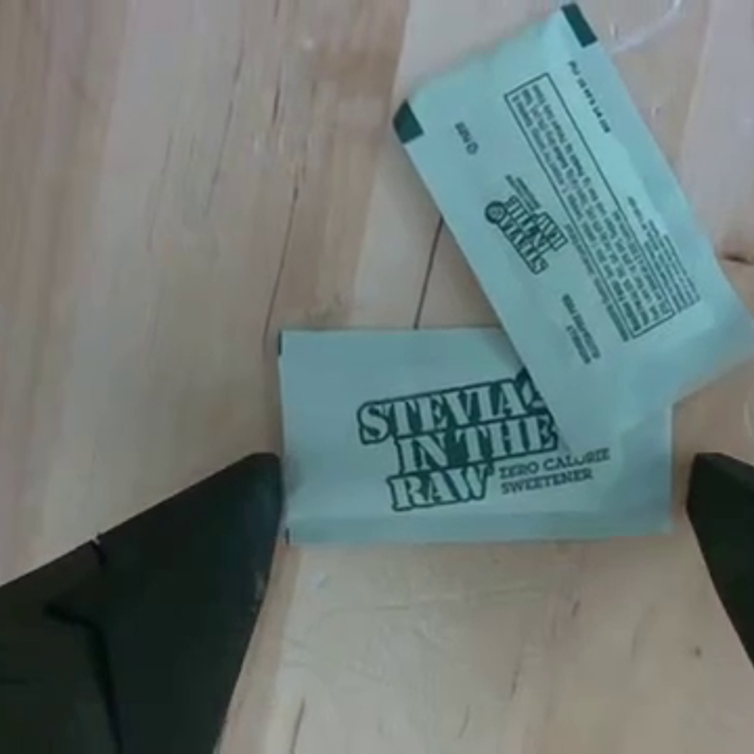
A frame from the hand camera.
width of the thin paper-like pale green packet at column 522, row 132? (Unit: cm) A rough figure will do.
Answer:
3 cm
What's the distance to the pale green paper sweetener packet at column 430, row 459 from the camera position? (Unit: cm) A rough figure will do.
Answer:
11 cm
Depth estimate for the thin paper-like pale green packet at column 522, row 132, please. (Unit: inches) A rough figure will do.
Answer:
4 in
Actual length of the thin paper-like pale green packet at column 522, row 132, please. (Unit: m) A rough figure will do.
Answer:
0.06 m
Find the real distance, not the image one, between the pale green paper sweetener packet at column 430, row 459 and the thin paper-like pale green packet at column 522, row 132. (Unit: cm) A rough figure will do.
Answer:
5 cm
